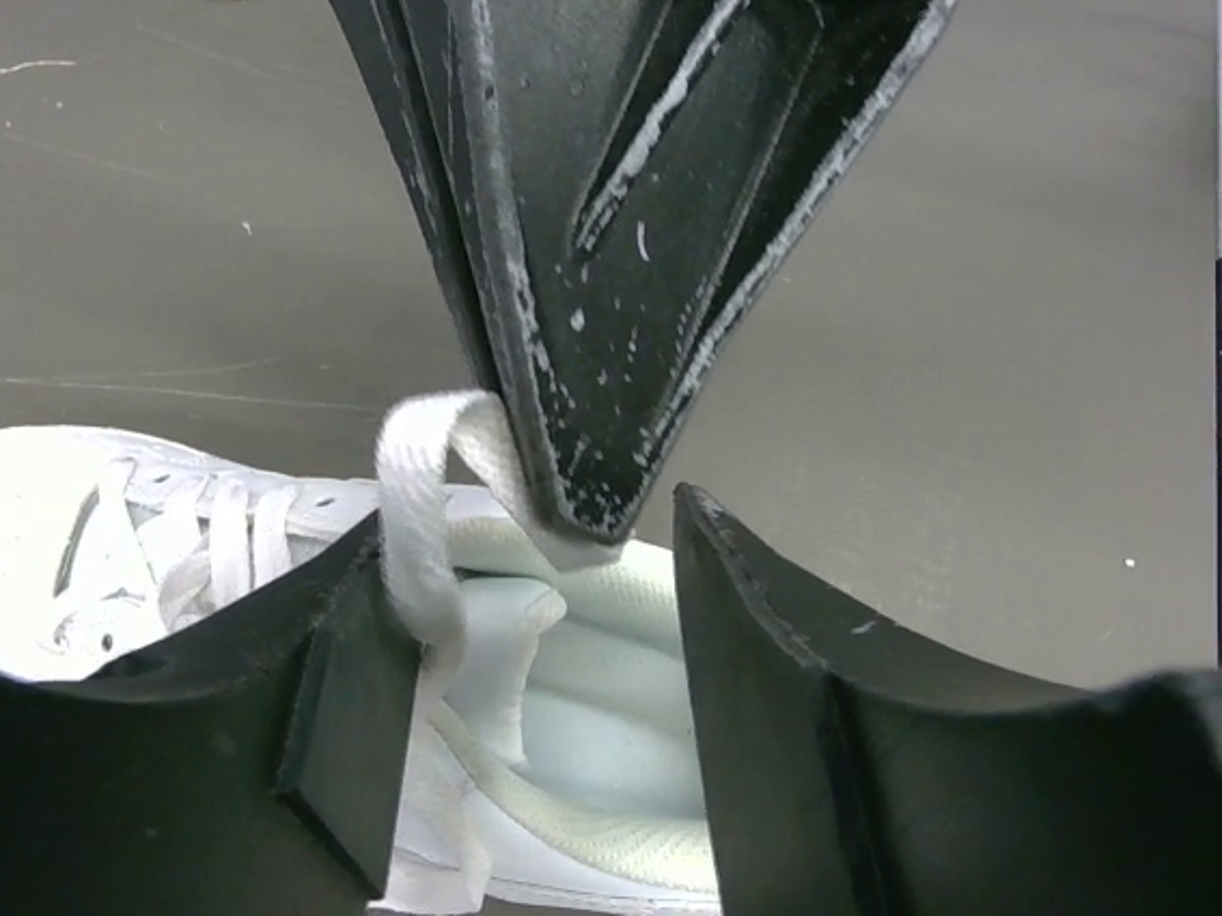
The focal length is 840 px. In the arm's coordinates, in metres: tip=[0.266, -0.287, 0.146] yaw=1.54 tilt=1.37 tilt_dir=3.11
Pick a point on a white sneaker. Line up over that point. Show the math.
White sneaker: at (65, 548)
Spot straight below the gripper: (548, 508)
Offset right in the image ≈ -0.114 m
Offset up in the image ≈ 0.009 m (measured parallel to the ground, though from here the point appears below the landing spot)
Image right, in the arm's axes = (cos(yaw), sin(yaw)) = (cos(1.54), sin(1.54)) = (0.031, 1.000)
Image up, in the arm's axes = (-sin(yaw), cos(yaw)) = (-1.000, 0.031)
Move = offset right × image right + offset up × image up = -0.114 × (0.031, 1.000) + 0.009 × (-1.000, 0.031) = (-0.013, -0.114) m
Target = tip + move = (0.266, -0.287) + (-0.013, -0.114) = (0.253, -0.401) m
Length of the move = √((-0.013)² + (-0.114)²) = 0.115 m
Lined up before moving (within 0.02 m)? 0.115 ≥ 0.02, so no
